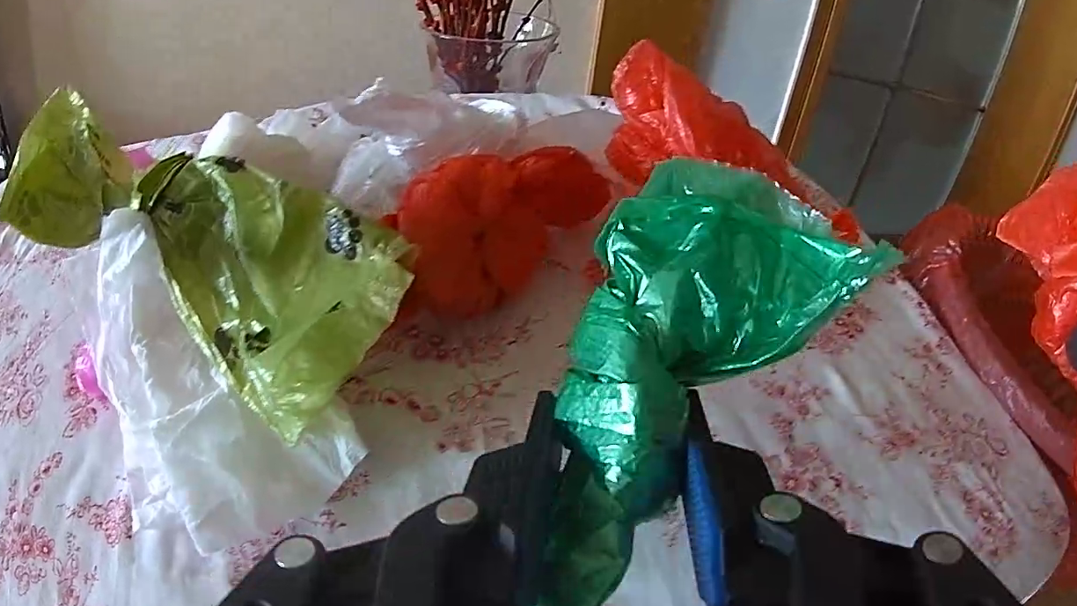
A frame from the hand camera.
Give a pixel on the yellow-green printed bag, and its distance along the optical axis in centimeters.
(271, 284), 15 cm
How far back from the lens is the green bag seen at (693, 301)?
approx. 12 cm
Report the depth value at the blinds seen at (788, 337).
not in frame
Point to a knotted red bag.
(482, 240)
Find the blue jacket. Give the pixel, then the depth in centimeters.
not found
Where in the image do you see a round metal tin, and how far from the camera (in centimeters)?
round metal tin not found
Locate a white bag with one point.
(165, 433)
